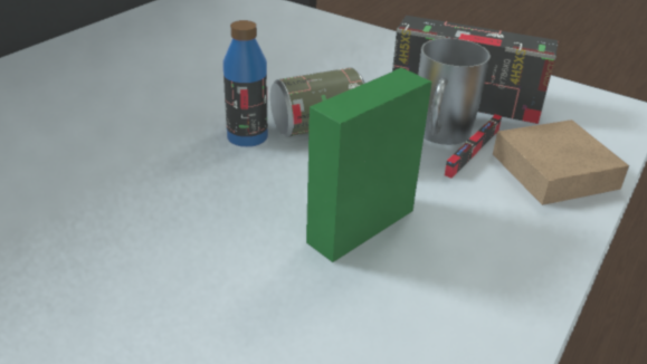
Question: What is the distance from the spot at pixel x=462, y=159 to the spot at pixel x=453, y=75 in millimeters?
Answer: 101 mm.

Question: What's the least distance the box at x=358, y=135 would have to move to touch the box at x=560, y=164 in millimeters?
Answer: 146 mm.

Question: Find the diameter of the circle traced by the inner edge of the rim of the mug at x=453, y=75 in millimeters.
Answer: 81 mm.

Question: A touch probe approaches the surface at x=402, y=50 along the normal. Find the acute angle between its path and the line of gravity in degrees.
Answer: 90 deg.

